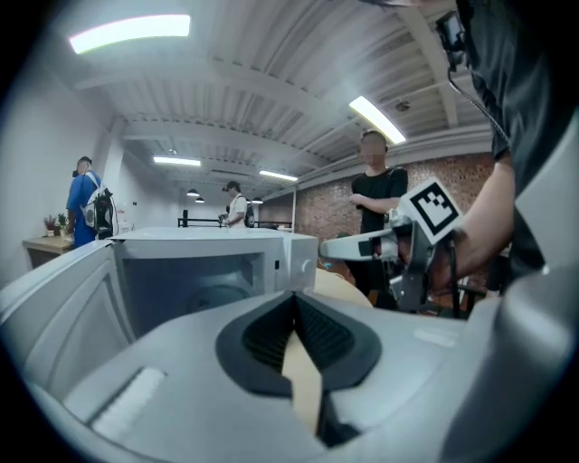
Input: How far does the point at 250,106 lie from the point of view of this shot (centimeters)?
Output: Close to 167.2 centimeters.
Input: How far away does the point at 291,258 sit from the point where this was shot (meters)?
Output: It's 0.257 meters away.
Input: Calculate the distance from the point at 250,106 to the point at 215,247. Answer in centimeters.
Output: Approximately 252.4 centimeters.
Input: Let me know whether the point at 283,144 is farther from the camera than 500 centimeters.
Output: no
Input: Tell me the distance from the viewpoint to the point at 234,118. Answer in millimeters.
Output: Its depth is about 1909 millimeters.
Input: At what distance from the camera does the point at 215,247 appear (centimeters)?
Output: I'd say 20.2 centimeters.
